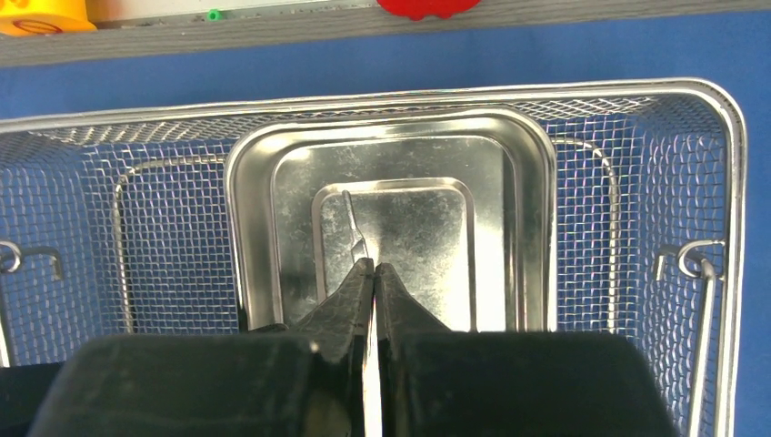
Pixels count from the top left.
How far apart sideways are the gripper tips and the yellow block at (41,18), and in what direction?
Answer: 20.3 cm to the left, roughly.
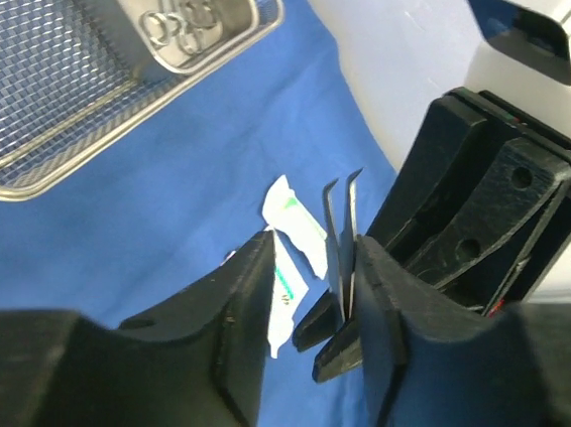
How far apart sideways are the gripper tips and the tray at (29,97), and in what direction?
Answer: 19.1 cm to the left, roughly.
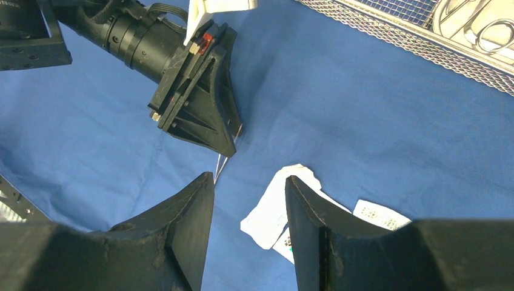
How far apart sideways are the gripper tips and the cloth at (356,110), and in what direction?
Answer: 11.5 cm to the right, roughly.
